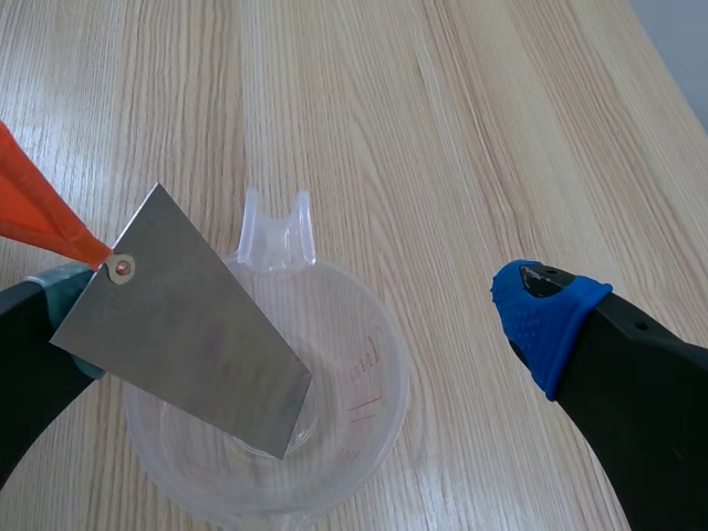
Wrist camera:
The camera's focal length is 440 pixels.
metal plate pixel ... (184,332)
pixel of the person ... Person not found
